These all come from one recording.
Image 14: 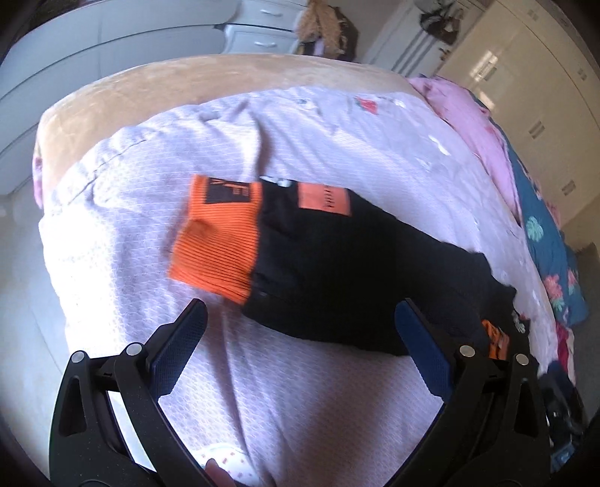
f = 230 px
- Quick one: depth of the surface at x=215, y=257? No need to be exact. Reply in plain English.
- The depth of the surface at x=215, y=257 is 0.13 m.
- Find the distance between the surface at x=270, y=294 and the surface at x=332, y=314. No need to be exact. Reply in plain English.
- The 3D distance between the surface at x=270, y=294 and the surface at x=332, y=314 comes to 0.04 m.
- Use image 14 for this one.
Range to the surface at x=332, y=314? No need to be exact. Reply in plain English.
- The estimated depth of the surface at x=332, y=314 from the camera is 0.14 m.
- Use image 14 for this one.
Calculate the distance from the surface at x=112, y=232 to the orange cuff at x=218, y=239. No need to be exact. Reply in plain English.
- The distance of the surface at x=112, y=232 from the orange cuff at x=218, y=239 is about 0.07 m.
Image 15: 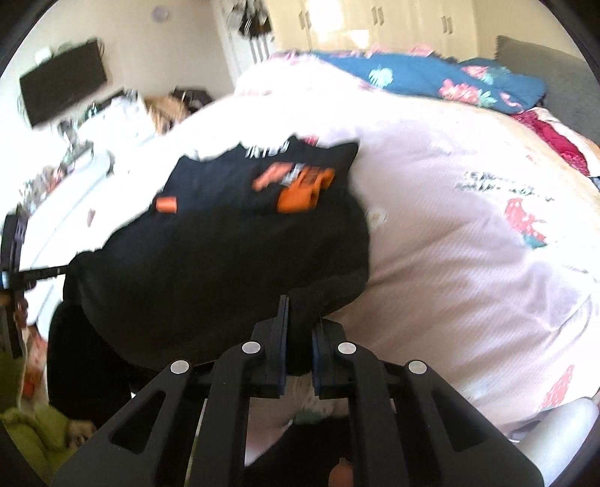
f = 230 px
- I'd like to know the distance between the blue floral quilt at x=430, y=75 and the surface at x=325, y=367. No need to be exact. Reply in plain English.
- The vector from the blue floral quilt at x=430, y=75 to the surface at x=325, y=367 has a length of 1.15 m.
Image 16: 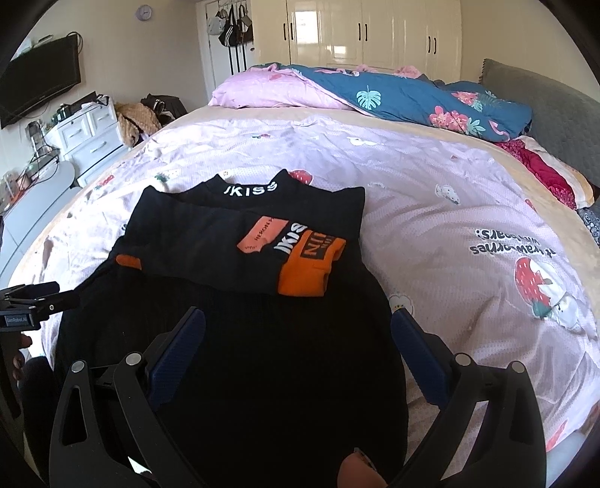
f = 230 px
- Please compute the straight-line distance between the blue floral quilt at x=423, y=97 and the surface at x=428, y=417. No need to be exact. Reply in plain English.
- The blue floral quilt at x=423, y=97 and the surface at x=428, y=417 sit about 1.07 m from each other.
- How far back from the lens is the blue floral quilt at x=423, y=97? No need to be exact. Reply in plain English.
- The camera is separated from the blue floral quilt at x=423, y=97 by 0.72 m.
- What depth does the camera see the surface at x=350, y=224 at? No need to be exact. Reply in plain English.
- From where the picture was taken, the surface at x=350, y=224 is about 0.29 m away.
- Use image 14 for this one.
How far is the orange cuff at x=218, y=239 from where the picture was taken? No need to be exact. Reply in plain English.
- The distance from the camera to the orange cuff at x=218, y=239 is 0.13 m.
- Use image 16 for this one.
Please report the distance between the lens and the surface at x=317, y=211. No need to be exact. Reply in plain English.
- The camera is separated from the surface at x=317, y=211 by 0.32 m.
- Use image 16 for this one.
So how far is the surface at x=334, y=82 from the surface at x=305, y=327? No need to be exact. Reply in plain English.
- The surface at x=334, y=82 and the surface at x=305, y=327 sit about 1.10 m from each other.
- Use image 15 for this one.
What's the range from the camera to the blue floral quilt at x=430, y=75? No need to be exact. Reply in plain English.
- The camera sees the blue floral quilt at x=430, y=75 at a depth of 0.68 m.
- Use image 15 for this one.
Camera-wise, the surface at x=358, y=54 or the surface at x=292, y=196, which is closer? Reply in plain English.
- Comparing how far the surface at x=358, y=54 and the surface at x=292, y=196 are from the camera, the nearer is the surface at x=292, y=196.
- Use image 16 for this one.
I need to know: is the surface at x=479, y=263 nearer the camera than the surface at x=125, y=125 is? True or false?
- True
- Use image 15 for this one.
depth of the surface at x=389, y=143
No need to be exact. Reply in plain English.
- The surface at x=389, y=143 lies at roughly 0.42 m from the camera.
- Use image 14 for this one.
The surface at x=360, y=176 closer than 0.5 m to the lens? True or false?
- True
